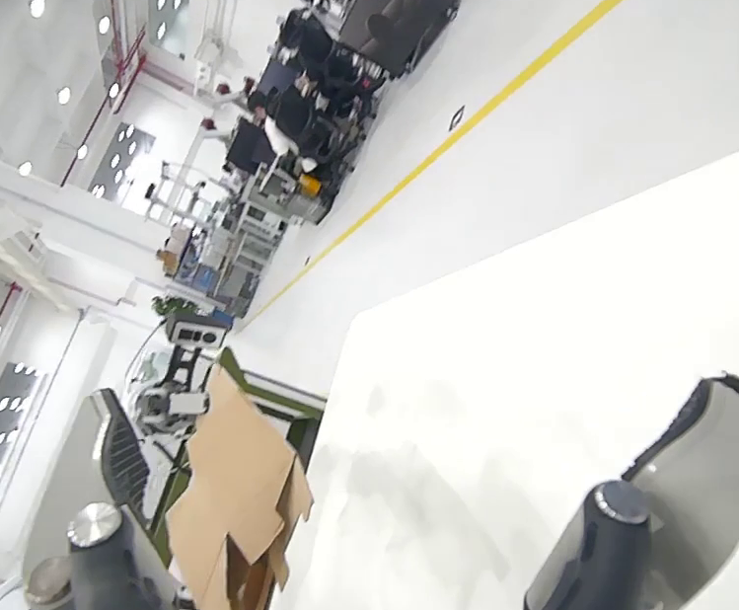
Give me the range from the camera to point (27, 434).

16.8 feet.

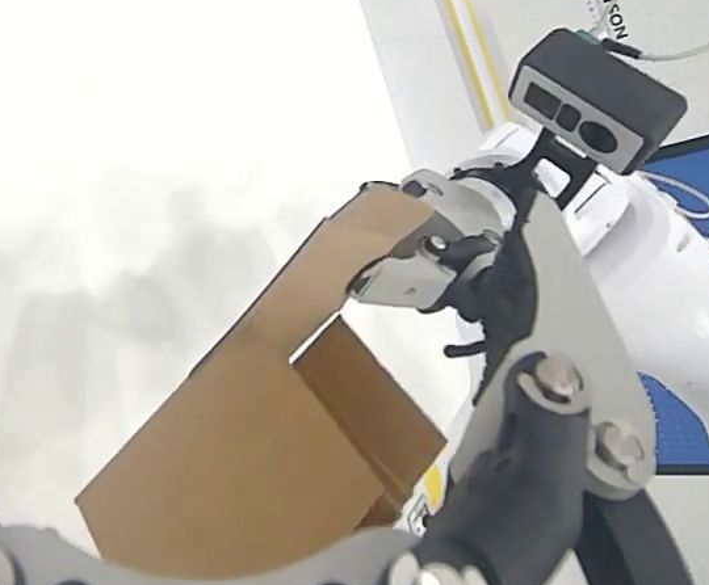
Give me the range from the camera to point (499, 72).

10.4 feet.

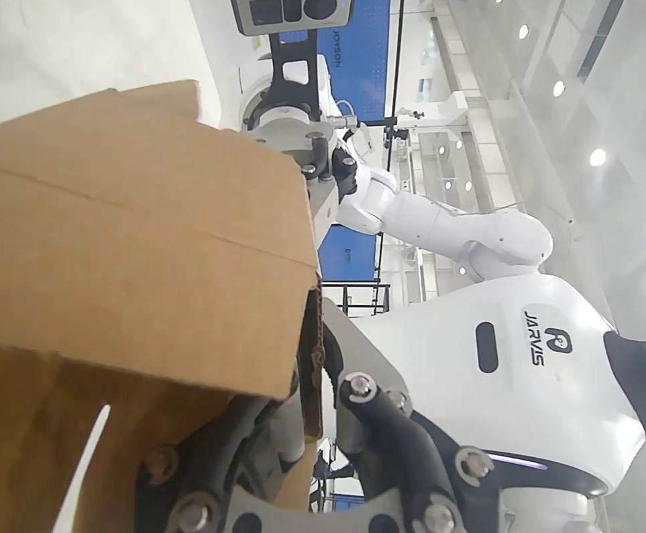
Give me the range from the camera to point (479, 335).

1.4 feet.

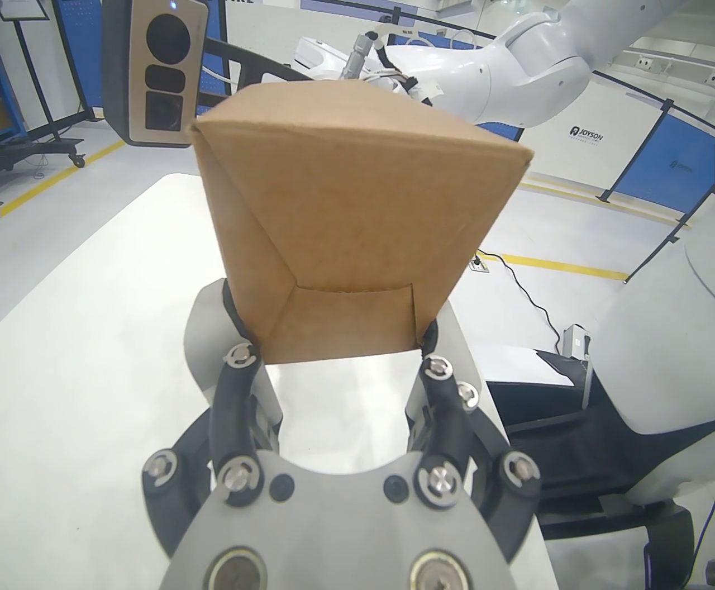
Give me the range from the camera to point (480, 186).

0.2 feet.

